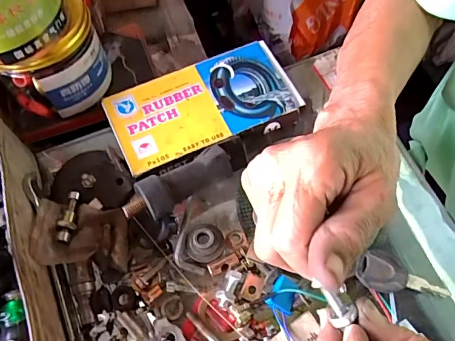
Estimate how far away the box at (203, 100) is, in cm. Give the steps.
Opposite edges: (116, 140), (285, 72)
True size ≈ 14.3 cm
Size in pixels = √((285 - 116)² + (140 - 72)²) = 182 px
Focal length ≈ 400 px
Depth = focal length · true size / size in pixels = 400 · 14.3 / 182 = 31.4 cm
